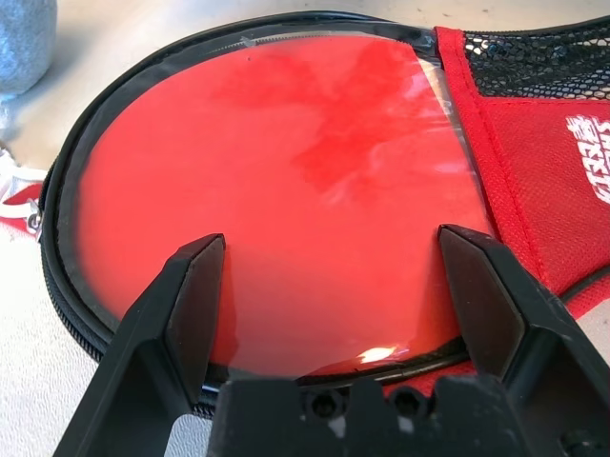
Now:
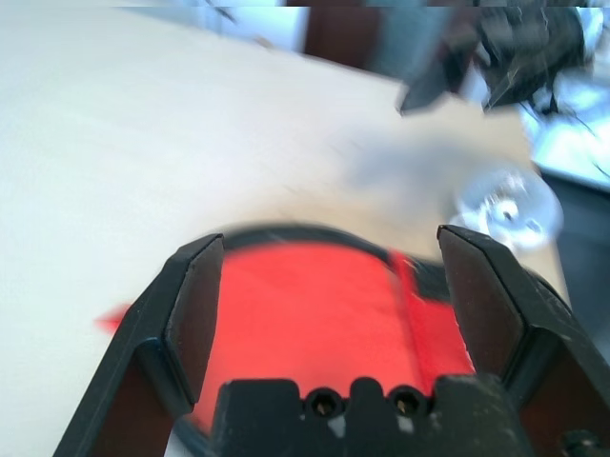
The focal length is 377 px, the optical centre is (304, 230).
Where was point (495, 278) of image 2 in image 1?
on the gripper
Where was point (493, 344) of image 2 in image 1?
on the gripper
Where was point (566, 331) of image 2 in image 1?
on the gripper
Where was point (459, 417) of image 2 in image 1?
on the gripper
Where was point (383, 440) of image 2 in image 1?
on the gripper
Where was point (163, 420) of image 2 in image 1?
on the gripper
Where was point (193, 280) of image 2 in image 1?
on the gripper
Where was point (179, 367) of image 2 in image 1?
on the gripper
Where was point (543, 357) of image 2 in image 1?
on the gripper
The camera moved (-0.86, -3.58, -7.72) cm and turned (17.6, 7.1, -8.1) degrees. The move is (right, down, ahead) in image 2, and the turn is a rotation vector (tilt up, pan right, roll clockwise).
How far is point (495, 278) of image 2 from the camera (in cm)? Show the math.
In image 1: it moves with the camera, so can't triangulate
Estimated depth ≈ 8.7 cm
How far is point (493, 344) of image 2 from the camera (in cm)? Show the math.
In image 1: it moves with the camera, so can't triangulate
Estimated depth ≈ 8.5 cm
